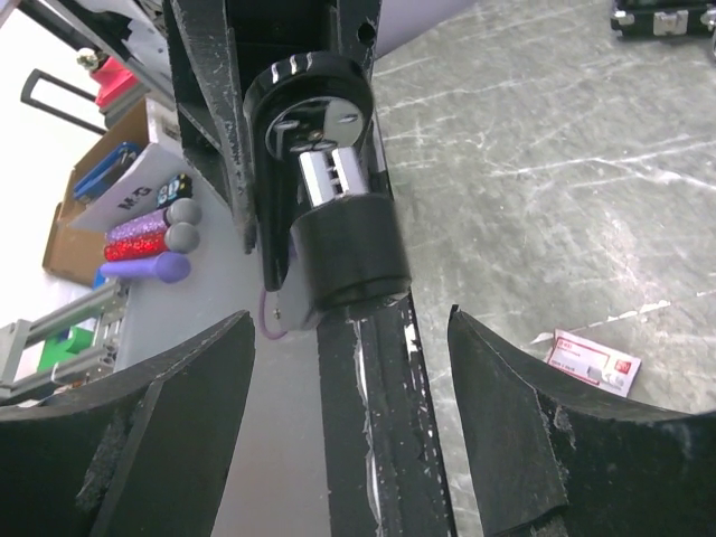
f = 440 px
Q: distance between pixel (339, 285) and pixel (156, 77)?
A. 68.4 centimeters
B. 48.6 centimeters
A
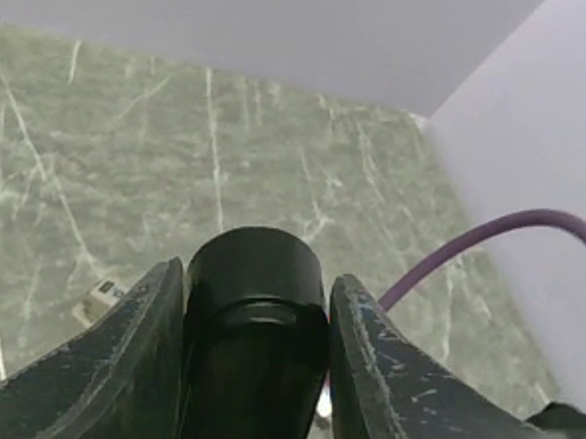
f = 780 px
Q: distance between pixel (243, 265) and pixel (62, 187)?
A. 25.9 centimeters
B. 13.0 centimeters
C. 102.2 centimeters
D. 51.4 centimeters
D
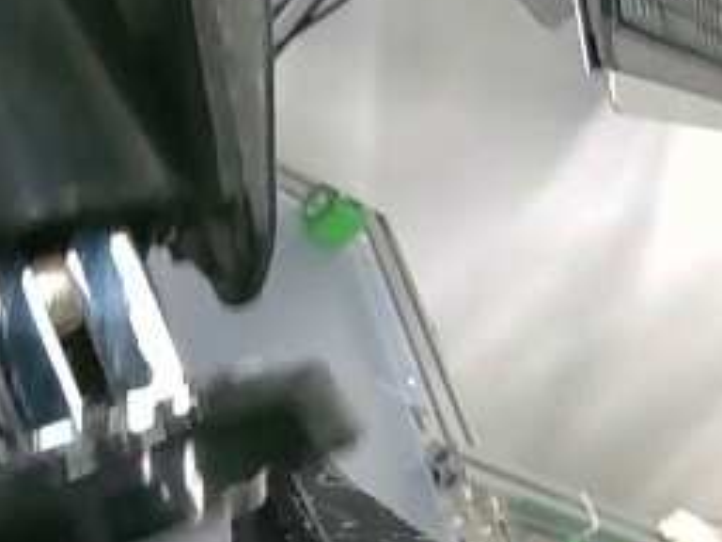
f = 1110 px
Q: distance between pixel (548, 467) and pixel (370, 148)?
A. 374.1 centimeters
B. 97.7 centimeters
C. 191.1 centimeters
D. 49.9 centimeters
D
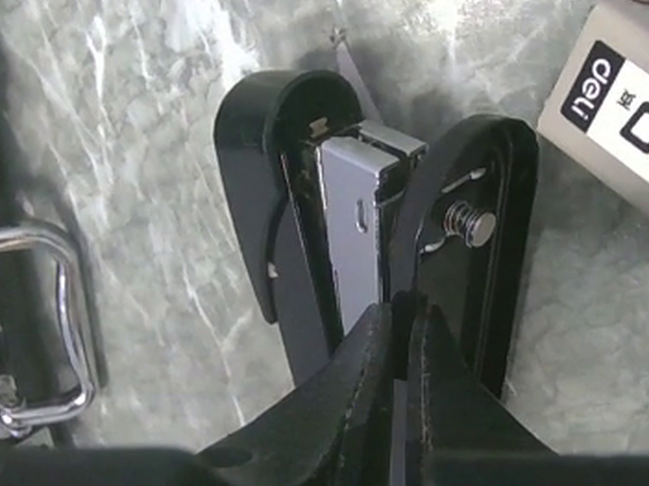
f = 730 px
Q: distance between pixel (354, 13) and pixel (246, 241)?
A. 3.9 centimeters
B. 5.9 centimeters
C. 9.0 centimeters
B
